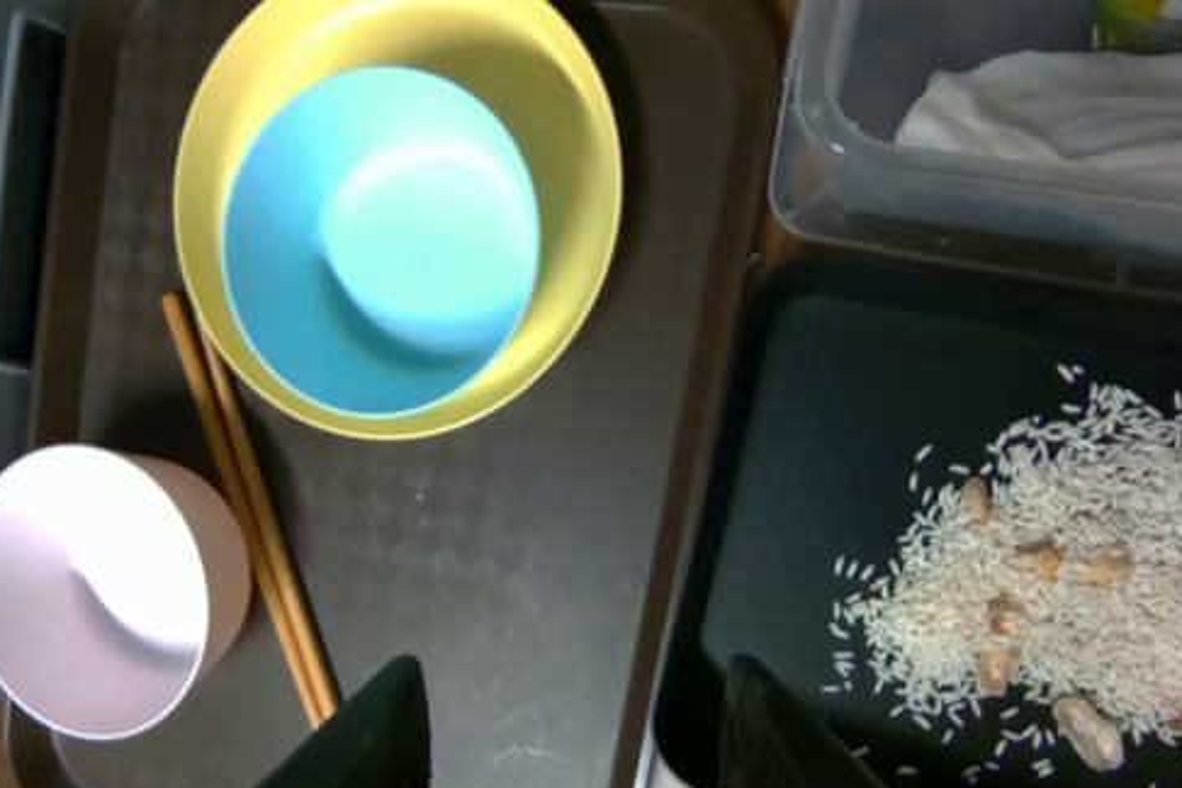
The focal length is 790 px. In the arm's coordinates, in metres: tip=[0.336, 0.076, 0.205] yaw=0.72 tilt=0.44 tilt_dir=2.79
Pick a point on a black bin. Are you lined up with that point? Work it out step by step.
Black bin: pixel (815, 438)
Spot straight below the gripper: (691, 504)
Error right in the picture ≈ 0.045 m
Error up in the picture ≈ 0.026 m
Picture right, in the arm's axes = (cos(yaw), sin(yaw)) = (cos(0.72), sin(0.72)) = (0.752, 0.659)
Picture up, in the arm's axes = (-sin(yaw), cos(yaw)) = (-0.659, 0.752)
Move = error right × picture right + error up × picture up = 0.045 × (0.752, 0.659) + 0.026 × (-0.659, 0.752) = (0.017, 0.049) m
New position = tip + move = (0.336, 0.076) + (0.017, 0.049) = (0.353, 0.125) m
Length of the move = √(0.017² + 0.049²) = 0.052 m
Lined up (within 0.02 m)? 0.052 ≥ 0.02, so no
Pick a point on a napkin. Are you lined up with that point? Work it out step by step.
Napkin: pixel (1107, 110)
Spot straight below the gripper: (691, 504)
Error right in the picture ≈ 0.128 m
Error up in the picture ≈ 0.130 m
Picture right, in the arm's axes = (cos(yaw), sin(yaw)) = (cos(0.72), sin(0.72)) = (0.752, 0.659)
Picture up, in the arm's axes = (-sin(yaw), cos(yaw)) = (-0.659, 0.752)
Move = error right × picture right + error up × picture up = 0.128 × (0.752, 0.659) + 0.130 × (-0.659, 0.752) = (0.011, 0.182) m
New position = tip + move = (0.336, 0.076) + (0.011, 0.182) = (0.347, 0.258) m
Length of the move = √(0.011² + 0.182²) = 0.182 m
Lined up (within 0.02 m)? 0.182 ≥ 0.02, so no
